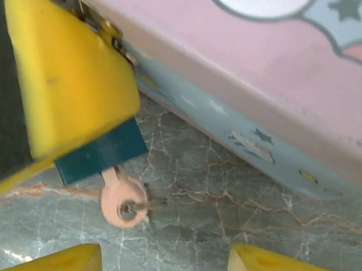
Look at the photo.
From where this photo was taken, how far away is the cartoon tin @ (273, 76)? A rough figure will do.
6 cm.

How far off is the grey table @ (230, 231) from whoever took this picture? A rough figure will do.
14 cm.

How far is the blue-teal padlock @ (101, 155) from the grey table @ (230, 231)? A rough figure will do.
8 cm.

